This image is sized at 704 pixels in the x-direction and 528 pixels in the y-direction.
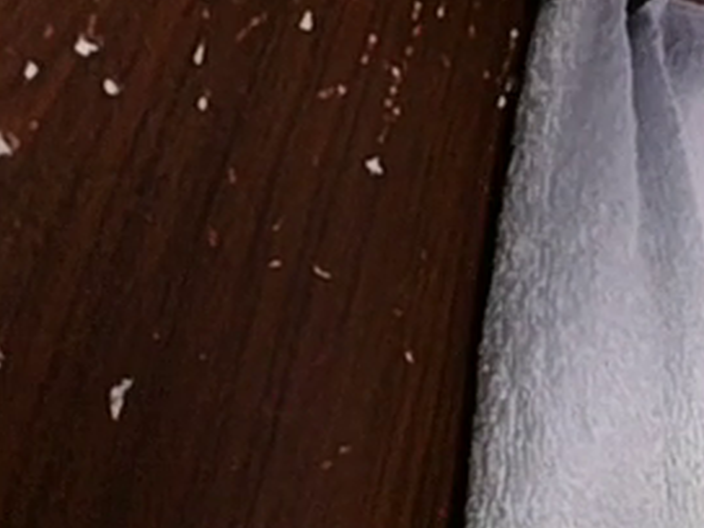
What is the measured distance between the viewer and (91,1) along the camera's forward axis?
0.420 feet

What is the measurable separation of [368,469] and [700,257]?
3.95 inches

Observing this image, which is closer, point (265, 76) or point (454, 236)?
point (265, 76)

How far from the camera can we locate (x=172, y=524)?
0.13 metres

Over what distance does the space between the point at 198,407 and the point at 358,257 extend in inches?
1.60

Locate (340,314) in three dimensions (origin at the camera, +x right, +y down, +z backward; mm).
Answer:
(-2, 9, -155)

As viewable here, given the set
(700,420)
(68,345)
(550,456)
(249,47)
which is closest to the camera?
(68,345)

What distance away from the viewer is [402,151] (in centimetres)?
16.5

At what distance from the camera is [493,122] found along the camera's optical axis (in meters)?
0.18

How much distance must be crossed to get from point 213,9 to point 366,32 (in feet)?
0.11

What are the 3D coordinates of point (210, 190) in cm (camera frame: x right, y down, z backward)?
(-2.3, -1.2, -14.0)

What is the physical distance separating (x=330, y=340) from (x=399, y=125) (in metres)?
0.04

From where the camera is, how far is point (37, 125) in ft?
0.40

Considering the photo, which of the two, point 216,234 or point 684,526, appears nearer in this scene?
point 216,234

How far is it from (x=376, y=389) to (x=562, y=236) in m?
0.05

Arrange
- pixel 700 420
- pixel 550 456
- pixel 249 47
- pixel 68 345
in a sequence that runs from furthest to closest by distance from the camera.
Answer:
1. pixel 700 420
2. pixel 550 456
3. pixel 249 47
4. pixel 68 345

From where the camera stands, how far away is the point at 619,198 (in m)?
0.18

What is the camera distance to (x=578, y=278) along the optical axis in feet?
0.58

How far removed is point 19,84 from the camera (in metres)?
0.12

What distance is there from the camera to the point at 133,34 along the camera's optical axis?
13.2 cm

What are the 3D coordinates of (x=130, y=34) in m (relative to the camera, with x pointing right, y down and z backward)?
(-0.035, -0.035, -0.132)

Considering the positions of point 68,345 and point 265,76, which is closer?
point 68,345

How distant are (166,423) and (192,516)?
0.02 m
